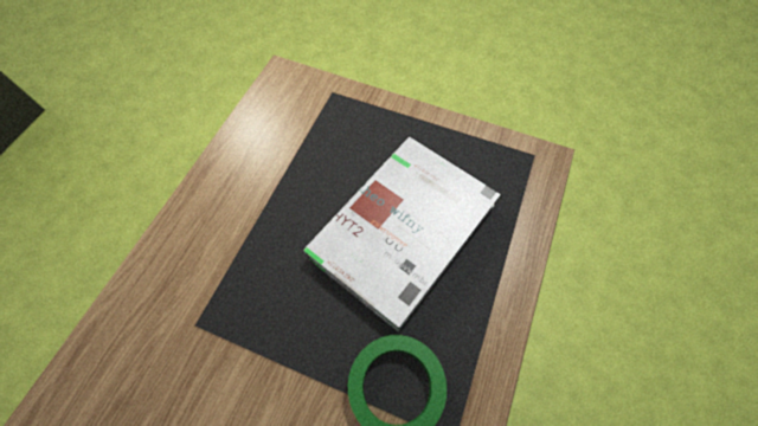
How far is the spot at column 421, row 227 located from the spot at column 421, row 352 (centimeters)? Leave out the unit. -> 15.0
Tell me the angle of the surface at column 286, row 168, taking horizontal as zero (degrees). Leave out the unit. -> 5
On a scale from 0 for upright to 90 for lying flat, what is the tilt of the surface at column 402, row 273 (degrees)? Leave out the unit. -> 90
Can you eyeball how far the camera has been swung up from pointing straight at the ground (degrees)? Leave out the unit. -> 26
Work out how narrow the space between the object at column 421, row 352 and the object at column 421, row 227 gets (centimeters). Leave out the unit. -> 0.8
